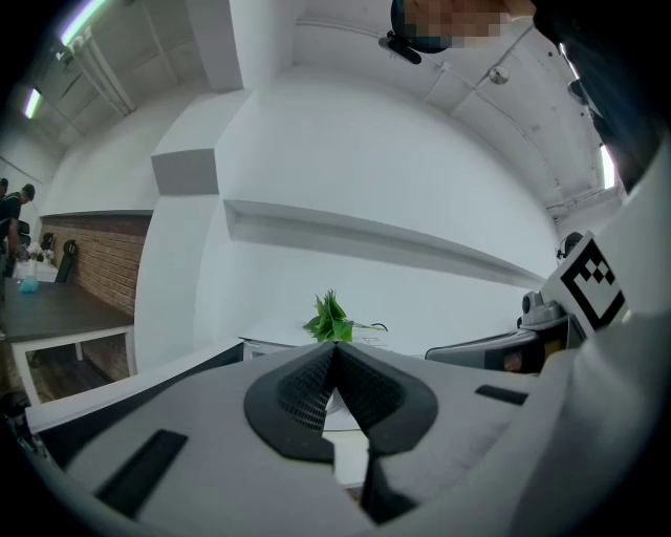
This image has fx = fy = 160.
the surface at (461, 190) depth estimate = 33.9 in
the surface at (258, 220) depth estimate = 30.0 in
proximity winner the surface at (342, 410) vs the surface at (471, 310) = the surface at (342, 410)
